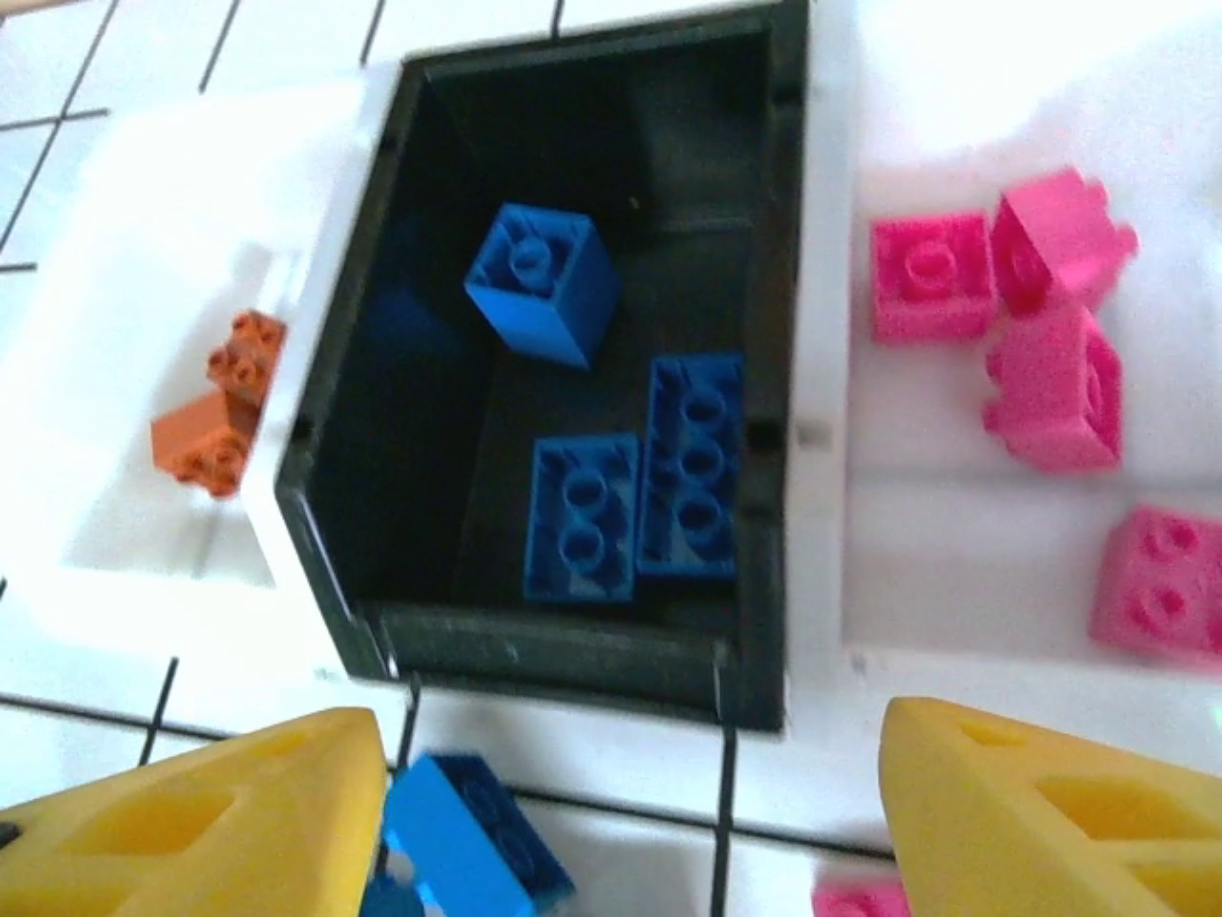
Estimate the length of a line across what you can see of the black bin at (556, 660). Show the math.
True span ~ 18.0 cm
Opposite edges: (526, 693), (549, 38)
Apparent span = sqrt((549 - 526)**2 + (693 - 38)**2) = 655 px
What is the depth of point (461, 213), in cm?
23.9
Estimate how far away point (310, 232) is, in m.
0.303
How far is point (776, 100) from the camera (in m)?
0.181
